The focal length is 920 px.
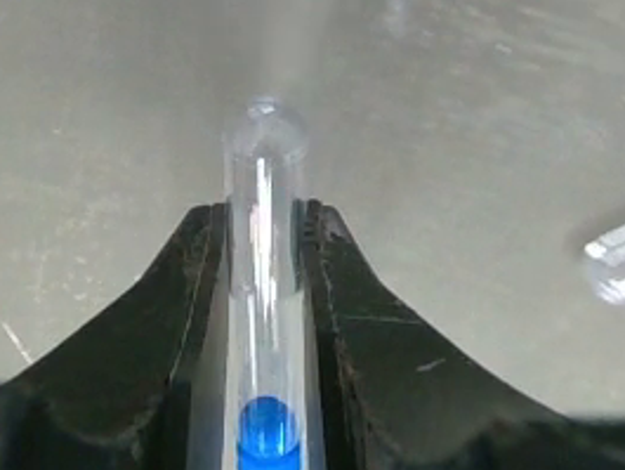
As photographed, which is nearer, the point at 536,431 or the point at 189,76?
the point at 536,431

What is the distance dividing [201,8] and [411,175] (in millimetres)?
53

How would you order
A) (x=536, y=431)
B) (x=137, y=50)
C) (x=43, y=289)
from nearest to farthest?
(x=536, y=431)
(x=137, y=50)
(x=43, y=289)

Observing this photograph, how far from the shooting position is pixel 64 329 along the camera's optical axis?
20.0 cm

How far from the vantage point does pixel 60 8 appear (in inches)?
6.09

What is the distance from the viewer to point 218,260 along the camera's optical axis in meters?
0.119

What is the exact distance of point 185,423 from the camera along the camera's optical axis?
0.077m

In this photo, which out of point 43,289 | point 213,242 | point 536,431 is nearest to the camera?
point 536,431

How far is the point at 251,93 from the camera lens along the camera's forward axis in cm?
16.8

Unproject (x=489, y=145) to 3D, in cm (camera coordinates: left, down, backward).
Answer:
(-3.4, -1.7, -17.8)

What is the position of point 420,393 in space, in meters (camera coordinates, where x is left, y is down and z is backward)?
(-0.009, 0.013, -0.079)

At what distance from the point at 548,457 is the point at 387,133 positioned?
14.3 centimetres

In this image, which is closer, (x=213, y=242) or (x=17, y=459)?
(x=17, y=459)

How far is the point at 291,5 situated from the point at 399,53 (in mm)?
22

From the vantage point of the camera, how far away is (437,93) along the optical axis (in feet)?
0.560

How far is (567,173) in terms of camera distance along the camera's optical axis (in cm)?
18.4

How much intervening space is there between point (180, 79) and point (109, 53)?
1.4 cm

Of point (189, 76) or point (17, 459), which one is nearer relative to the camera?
point (17, 459)

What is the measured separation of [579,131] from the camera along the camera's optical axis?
0.178 metres

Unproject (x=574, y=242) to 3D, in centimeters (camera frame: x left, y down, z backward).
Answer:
(-5.3, 0.1, -19.4)

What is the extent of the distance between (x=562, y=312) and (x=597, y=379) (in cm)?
2.3

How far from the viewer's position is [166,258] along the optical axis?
0.119 m
